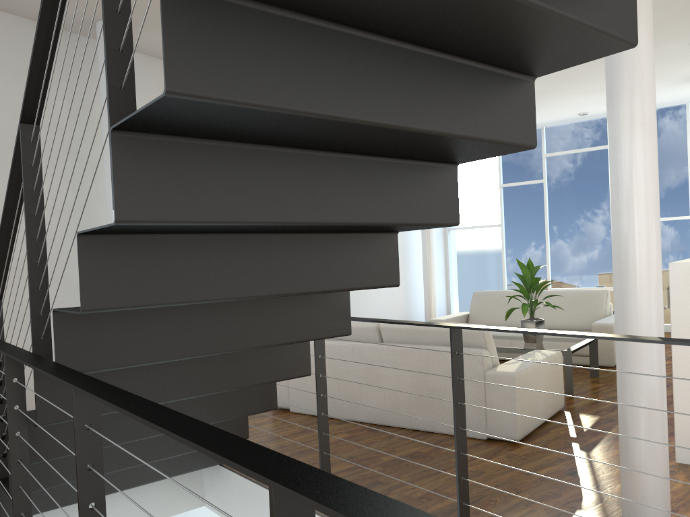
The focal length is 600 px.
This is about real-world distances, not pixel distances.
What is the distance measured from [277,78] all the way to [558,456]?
2.30m

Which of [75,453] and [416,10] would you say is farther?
[75,453]

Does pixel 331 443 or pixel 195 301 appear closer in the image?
pixel 195 301

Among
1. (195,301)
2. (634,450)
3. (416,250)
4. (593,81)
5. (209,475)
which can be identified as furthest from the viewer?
(416,250)

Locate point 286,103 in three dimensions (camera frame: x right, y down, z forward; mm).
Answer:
(-96, -281, 981)

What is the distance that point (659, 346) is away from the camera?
1931 millimetres

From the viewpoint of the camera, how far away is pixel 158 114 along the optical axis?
960 millimetres

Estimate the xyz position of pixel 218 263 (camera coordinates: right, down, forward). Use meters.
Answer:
(-0.30, -0.03, 1.44)

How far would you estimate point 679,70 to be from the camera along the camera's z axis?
506cm

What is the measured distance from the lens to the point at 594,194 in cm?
684

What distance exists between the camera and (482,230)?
25.0 feet

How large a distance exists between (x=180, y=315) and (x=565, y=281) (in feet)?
20.4

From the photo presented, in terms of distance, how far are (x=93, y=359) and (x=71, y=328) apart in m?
0.10

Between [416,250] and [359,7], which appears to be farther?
[416,250]

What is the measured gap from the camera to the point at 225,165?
118cm

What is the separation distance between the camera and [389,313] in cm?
667

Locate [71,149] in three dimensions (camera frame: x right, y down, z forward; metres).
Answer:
(-1.68, -0.77, 3.66)

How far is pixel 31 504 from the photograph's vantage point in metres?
1.67

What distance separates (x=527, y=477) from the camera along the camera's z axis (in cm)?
243

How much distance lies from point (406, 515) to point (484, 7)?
33.7 inches

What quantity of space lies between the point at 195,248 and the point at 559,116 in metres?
6.06

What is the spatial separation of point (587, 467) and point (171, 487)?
6.24 feet

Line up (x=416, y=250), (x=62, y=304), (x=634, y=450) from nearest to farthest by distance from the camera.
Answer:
(x=634, y=450) < (x=62, y=304) < (x=416, y=250)
